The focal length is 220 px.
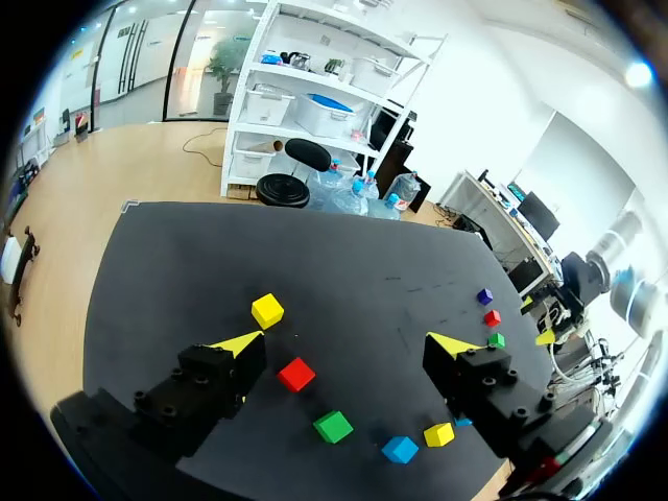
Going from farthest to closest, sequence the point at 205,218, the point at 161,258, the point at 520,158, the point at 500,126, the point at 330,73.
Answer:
the point at 520,158 > the point at 500,126 > the point at 330,73 > the point at 205,218 > the point at 161,258

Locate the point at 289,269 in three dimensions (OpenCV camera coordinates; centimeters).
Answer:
(-8.7, 2.4, 34.2)

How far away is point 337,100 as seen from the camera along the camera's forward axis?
1.467m

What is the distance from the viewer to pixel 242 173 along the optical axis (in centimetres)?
136.0

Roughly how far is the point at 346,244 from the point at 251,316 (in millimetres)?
235

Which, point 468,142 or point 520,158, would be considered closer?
point 468,142

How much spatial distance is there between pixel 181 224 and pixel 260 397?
301 mm

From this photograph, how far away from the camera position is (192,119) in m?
2.070

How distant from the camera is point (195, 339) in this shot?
211 mm

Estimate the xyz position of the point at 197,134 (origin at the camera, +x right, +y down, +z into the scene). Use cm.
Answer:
(-173.7, -143.3, 187.9)

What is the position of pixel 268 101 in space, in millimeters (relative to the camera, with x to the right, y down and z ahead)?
(-453, -918, 1025)

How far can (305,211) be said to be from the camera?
0.453 meters

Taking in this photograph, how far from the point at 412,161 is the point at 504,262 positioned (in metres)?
1.961

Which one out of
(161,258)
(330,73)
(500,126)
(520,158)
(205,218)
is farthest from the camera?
(520,158)

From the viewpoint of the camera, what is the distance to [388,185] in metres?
2.050

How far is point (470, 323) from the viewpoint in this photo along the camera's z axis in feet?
1.423

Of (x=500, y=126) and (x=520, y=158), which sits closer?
(x=500, y=126)

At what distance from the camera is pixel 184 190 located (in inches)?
51.63

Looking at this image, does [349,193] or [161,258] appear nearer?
[161,258]

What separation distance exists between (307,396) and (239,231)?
281 mm

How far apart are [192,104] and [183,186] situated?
1850mm

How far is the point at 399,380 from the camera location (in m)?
0.285

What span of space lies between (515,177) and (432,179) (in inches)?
59.27
